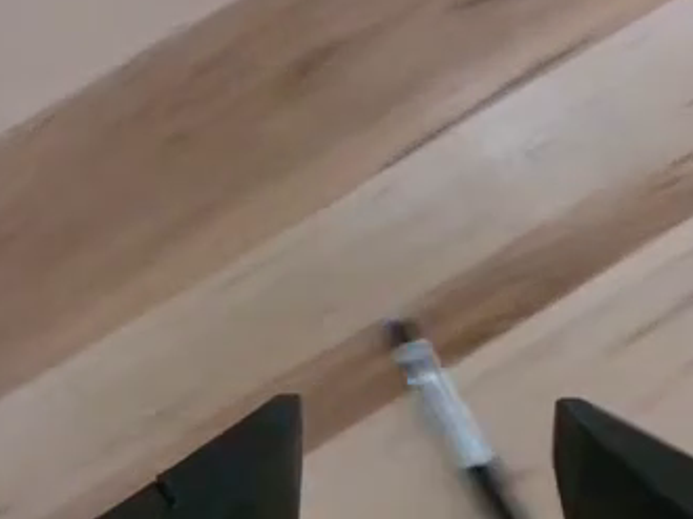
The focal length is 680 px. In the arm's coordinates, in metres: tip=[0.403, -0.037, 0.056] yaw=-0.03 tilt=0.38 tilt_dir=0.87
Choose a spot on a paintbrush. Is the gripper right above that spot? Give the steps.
Paintbrush: pixel (429, 381)
Spot straight below the gripper: (361, 392)
Offset right in the picture: about 0.015 m
Offset up in the picture: about 0.001 m
Picture right, in the arm's axes = (cos(yaw), sin(yaw)) = (cos(-0.03), sin(-0.03)) = (1.000, -0.030)
Picture up, in the arm's axes = (-sin(yaw), cos(yaw)) = (0.030, 1.000)
Move = offset right * picture right + offset up * picture up = 0.015 * (1.000, -0.030) + 0.001 * (0.030, 1.000) = (0.015, 0.001) m
Goal = tip + move = (0.403, -0.037) + (0.015, 0.001) = (0.418, -0.036) m
Length of the move = sqrt(0.015^2 + 0.001^2) = 0.015 m
Lined up (within 0.02 m)? 0.015 < 0.02, so yes
